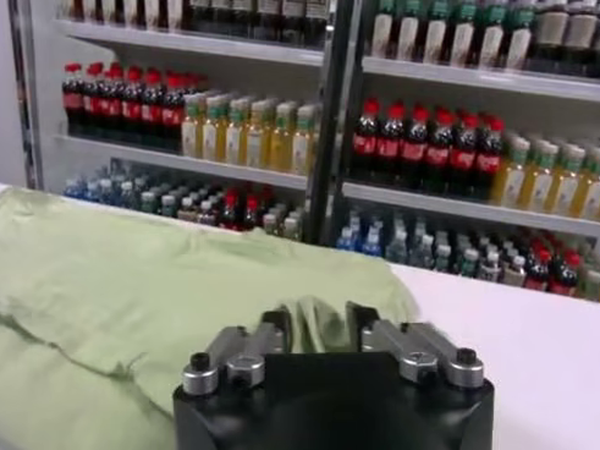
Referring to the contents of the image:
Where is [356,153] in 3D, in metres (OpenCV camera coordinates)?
(0.166, -0.210, 1.195)

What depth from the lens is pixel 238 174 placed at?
1.26 m

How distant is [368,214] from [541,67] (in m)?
0.67

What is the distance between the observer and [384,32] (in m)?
1.12

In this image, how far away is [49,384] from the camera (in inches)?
10.83

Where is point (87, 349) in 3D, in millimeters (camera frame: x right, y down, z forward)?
(-159, 93, 305)

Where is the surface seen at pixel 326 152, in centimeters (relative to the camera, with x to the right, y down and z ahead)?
(7.5, -20.0, 112.0)

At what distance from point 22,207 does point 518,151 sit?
1135 mm

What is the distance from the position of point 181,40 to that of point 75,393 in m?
1.16

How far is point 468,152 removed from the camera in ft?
3.73

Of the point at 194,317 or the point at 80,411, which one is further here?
the point at 194,317

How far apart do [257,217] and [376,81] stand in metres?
0.62

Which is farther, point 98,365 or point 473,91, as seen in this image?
point 473,91

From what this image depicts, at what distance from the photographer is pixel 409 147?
117.0 cm

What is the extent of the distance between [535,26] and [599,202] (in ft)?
1.66

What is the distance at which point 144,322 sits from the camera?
0.34 metres

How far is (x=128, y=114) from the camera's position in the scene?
1.32 meters

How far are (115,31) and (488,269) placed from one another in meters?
1.33

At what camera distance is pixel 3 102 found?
2.11 meters

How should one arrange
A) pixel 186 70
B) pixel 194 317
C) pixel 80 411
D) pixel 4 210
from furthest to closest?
pixel 186 70 > pixel 4 210 > pixel 194 317 > pixel 80 411

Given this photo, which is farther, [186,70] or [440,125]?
[186,70]

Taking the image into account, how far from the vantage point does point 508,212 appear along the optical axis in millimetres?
1114

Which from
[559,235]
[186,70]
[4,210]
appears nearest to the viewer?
[4,210]
